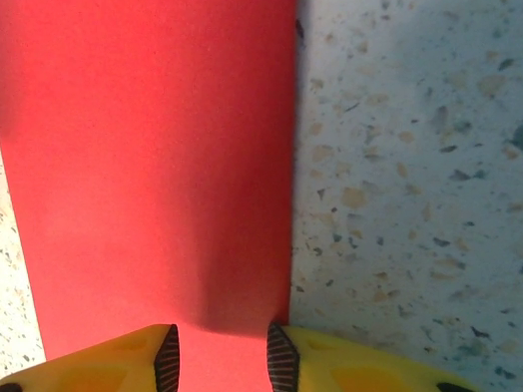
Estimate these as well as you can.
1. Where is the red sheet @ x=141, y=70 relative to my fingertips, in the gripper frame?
Left by 2.0 centimetres, up by 5.9 centimetres, forward by 2.4 centimetres
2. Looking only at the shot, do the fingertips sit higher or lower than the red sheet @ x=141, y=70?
Lower
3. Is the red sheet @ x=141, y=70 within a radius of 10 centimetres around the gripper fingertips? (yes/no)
Yes
